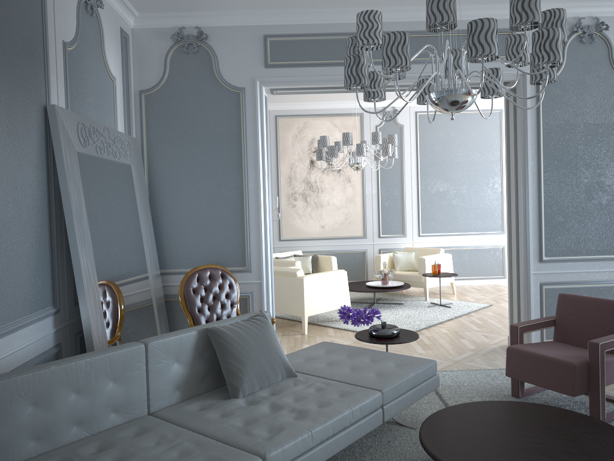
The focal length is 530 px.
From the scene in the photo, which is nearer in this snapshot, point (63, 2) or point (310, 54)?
point (63, 2)

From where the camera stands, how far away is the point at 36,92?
257 cm

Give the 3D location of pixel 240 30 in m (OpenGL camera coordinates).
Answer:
(-0.52, 1.48, -4.13)

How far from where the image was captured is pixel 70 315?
2.87 meters

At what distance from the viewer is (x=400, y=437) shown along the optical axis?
2.80 meters

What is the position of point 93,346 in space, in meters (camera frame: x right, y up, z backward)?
(-1.08, -0.63, -2.68)

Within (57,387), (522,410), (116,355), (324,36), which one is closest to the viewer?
(57,387)

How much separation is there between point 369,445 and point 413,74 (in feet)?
9.01

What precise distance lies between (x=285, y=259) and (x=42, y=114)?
4.68 m

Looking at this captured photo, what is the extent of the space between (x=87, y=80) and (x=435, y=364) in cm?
262

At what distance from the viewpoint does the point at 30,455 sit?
193 centimetres

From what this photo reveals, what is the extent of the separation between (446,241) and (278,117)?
3.07 m

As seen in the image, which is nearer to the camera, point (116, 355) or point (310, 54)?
point (116, 355)

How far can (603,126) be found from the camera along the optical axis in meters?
4.20

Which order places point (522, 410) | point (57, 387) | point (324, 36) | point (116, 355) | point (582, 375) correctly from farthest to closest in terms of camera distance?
point (324, 36)
point (582, 375)
point (522, 410)
point (116, 355)
point (57, 387)

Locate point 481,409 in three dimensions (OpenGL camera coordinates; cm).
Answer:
(84, -91, -257)

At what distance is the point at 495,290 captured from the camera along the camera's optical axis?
24.2ft

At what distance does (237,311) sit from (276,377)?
4.78 ft

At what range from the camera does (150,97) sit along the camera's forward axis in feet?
13.6

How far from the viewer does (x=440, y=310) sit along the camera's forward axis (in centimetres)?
609

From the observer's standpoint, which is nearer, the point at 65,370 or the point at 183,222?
the point at 65,370

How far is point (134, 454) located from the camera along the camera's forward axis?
1912mm

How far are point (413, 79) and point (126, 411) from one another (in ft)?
10.4
